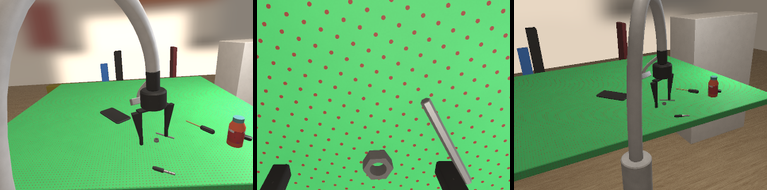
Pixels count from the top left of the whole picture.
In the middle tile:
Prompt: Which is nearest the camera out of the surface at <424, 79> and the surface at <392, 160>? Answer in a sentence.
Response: It's the surface at <424, 79>.

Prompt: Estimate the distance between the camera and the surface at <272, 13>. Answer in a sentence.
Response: Its depth is about 0.094 metres.

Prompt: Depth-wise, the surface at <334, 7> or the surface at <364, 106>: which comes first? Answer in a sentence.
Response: The surface at <334, 7> is closer.

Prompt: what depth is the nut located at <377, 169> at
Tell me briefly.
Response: Close to 0.133 metres.

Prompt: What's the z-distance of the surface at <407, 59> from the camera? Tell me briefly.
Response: Around 0.110 metres.

